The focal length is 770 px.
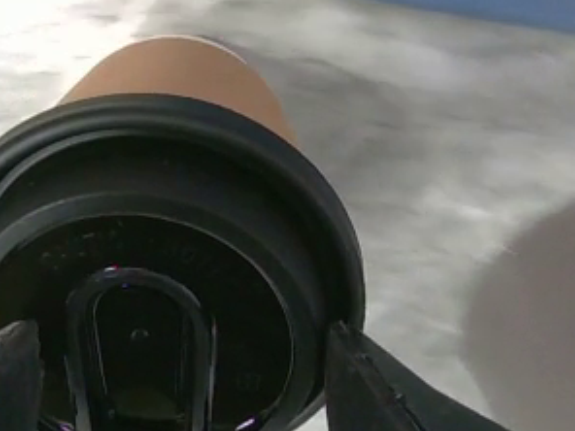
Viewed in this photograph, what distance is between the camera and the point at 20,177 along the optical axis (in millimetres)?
137

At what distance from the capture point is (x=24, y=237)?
131 millimetres

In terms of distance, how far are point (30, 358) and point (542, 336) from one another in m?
0.159

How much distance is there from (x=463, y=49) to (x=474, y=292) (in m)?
0.087

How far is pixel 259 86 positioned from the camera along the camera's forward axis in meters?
0.214

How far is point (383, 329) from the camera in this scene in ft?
0.917

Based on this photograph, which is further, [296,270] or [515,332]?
[515,332]

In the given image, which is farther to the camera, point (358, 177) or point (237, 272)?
point (358, 177)

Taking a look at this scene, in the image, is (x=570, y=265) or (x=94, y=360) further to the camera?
(x=570, y=265)

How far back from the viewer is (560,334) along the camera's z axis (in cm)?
22.6

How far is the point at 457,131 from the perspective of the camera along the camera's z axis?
0.242 metres

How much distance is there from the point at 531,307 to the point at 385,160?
65mm

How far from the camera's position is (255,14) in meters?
0.220

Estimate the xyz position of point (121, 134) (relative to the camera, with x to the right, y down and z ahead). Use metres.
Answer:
(-0.030, -0.014, 0.136)

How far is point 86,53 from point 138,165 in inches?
4.10

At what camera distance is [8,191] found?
137 millimetres

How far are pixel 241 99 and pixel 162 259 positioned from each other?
65 mm

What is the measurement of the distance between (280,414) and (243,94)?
0.082 meters

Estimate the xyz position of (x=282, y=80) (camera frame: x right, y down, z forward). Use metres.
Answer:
(-0.002, -0.040, 0.230)

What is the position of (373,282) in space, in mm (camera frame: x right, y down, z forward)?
(29, 23, 269)

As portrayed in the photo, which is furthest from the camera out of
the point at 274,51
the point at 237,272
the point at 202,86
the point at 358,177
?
the point at 358,177

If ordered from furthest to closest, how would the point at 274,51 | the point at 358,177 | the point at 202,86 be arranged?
the point at 358,177 → the point at 274,51 → the point at 202,86

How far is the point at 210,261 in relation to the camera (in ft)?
0.445
